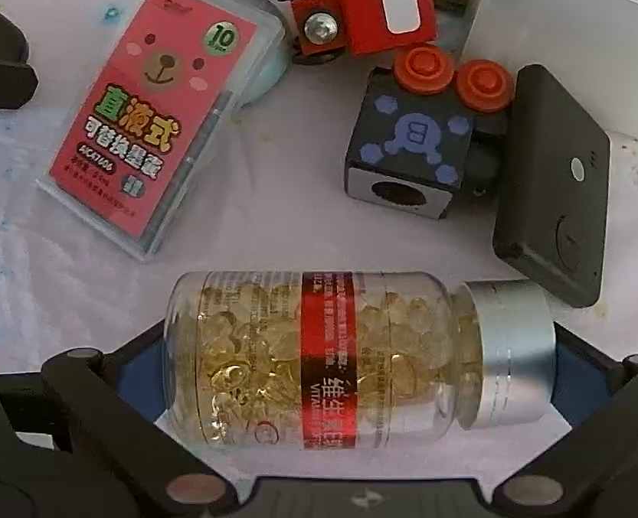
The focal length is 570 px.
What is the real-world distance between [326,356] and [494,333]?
3.6 cm

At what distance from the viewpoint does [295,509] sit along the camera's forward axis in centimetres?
5.7

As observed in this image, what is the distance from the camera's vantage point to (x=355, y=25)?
168 millimetres

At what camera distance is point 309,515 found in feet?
0.186

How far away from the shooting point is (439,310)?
0.122 m

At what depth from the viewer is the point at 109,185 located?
0.175 meters

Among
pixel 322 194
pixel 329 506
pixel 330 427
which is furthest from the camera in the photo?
pixel 322 194

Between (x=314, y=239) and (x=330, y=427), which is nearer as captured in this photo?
(x=330, y=427)

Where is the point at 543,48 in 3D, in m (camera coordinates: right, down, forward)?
(0.070, -0.065, 0.159)

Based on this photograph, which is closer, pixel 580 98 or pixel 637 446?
pixel 637 446

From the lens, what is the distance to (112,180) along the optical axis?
175 millimetres

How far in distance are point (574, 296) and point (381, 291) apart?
77 mm

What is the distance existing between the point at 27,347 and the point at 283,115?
12.0 centimetres

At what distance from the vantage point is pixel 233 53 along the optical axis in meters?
0.167

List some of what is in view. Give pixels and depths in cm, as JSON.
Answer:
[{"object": "dark toy block", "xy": [409, 150], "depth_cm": 16.3}, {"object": "white jar", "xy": [600, 27], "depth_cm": 14.6}, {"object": "capsule bottle", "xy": [355, 356], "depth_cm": 11.6}, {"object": "pink pen case", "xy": [156, 119], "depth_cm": 17.2}, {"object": "red toy truck", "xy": [363, 12], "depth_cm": 16.6}]

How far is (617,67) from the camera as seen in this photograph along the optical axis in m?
0.156

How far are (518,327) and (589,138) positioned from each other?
3.64 inches

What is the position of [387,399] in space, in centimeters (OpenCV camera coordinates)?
(1.4, 2.9, 11.6)
